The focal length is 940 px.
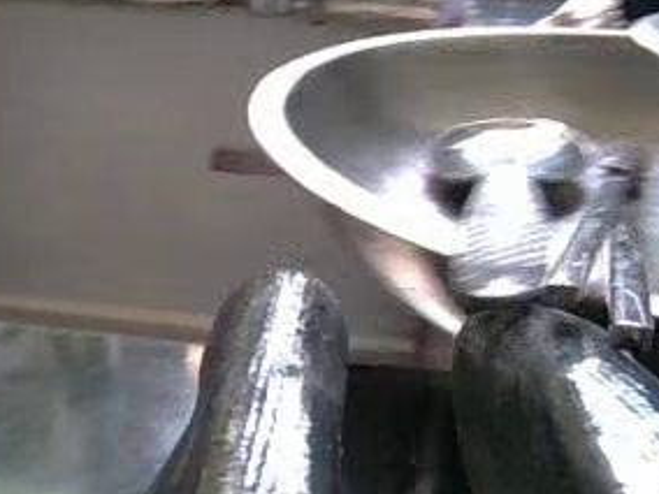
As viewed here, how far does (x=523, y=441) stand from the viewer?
76mm

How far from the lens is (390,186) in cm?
23.3

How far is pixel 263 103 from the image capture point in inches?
8.24

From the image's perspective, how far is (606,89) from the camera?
27.7 centimetres

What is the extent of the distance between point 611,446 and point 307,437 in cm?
2.2

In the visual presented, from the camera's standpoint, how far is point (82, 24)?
55.9cm

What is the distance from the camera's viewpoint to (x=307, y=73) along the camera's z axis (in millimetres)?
228

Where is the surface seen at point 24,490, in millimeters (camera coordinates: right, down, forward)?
(-46, 37, 137)

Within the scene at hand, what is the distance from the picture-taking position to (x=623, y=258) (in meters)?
0.114

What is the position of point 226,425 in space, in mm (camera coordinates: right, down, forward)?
(-8, 13, 70)

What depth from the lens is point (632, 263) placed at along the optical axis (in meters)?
0.114

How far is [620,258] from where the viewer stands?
11.4cm

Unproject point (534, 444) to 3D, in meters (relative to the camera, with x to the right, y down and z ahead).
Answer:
(0.016, 0.015, 0.074)
